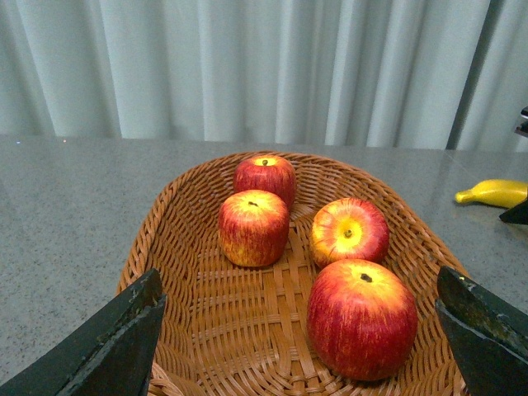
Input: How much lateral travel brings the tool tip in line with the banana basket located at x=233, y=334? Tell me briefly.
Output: Looks like 3.1 cm to the left.
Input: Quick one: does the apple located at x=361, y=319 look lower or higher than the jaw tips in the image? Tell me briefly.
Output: The apple located at x=361, y=319 is lower in the image.
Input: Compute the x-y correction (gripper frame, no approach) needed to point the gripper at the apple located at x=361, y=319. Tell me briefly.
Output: You'd move 4.7 cm to the right and 8.2 cm down.
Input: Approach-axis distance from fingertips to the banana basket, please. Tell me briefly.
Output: Approx. 8.5 cm.
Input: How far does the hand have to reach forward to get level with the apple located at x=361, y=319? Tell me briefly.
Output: Something like 5.1 cm.
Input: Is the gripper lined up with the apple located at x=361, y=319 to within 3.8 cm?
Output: No
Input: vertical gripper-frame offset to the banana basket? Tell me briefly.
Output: A correction of 13.8 cm down.
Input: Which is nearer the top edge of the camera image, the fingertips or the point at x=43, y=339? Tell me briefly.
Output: The fingertips are nearer the top of the camera image than the point at x=43, y=339.
